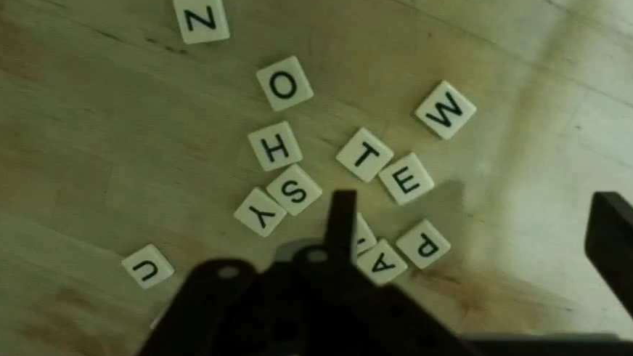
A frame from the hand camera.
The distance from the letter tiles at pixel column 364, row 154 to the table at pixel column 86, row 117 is thirteen centimetres.
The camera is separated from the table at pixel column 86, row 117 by twenty-five centimetres.
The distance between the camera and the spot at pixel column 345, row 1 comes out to twenty-one centimetres.
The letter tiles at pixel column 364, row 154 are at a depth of twenty-three centimetres.
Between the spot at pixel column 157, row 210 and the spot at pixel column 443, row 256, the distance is fourteen centimetres.
